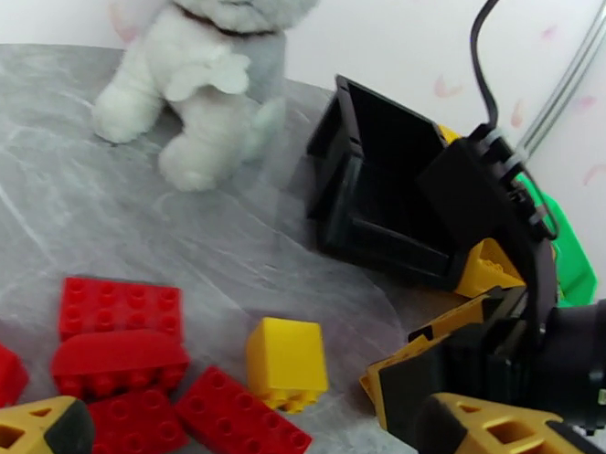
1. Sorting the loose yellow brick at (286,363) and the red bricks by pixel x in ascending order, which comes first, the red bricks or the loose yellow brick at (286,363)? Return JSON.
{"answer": "the red bricks"}
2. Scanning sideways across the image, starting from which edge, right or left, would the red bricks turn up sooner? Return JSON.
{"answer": "left"}
